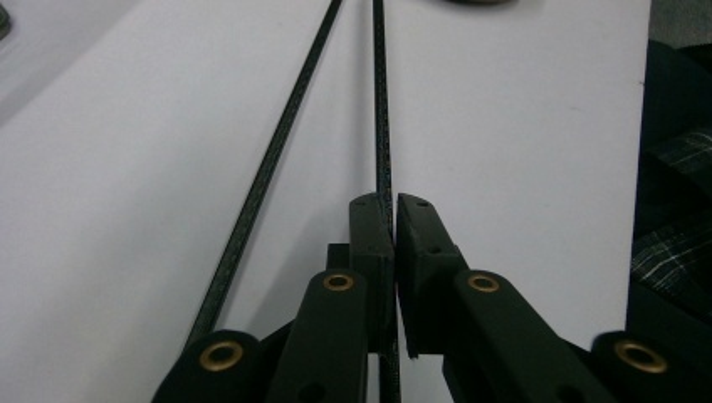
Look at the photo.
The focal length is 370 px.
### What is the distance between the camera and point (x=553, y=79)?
It's about 0.172 metres away.

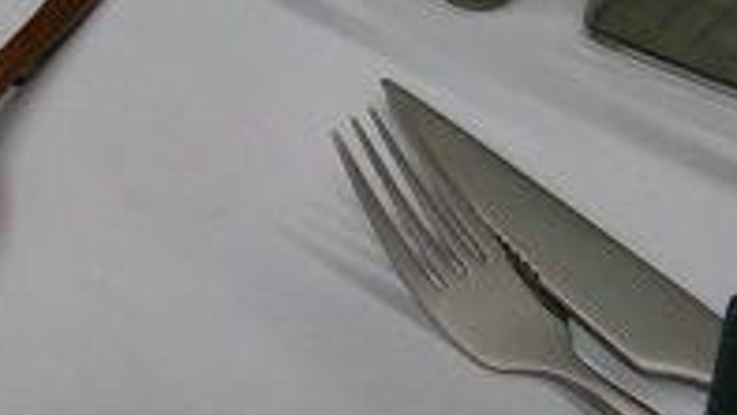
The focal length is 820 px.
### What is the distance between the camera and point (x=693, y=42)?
It's about 0.217 metres away.

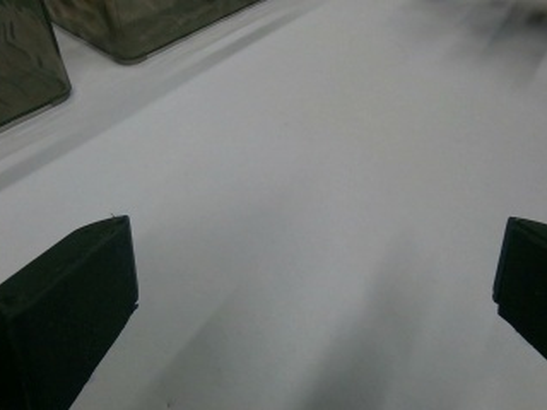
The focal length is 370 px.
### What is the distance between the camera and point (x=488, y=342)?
It's about 0.130 metres away.

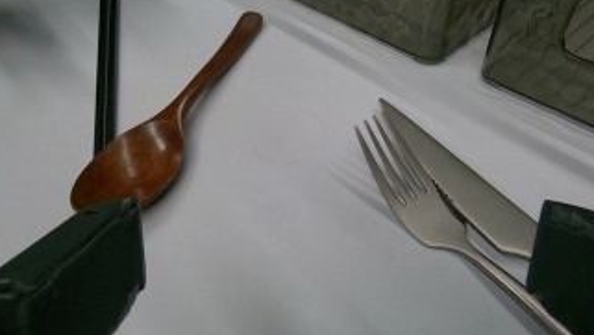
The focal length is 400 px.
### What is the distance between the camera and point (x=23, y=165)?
It's about 0.220 metres away.

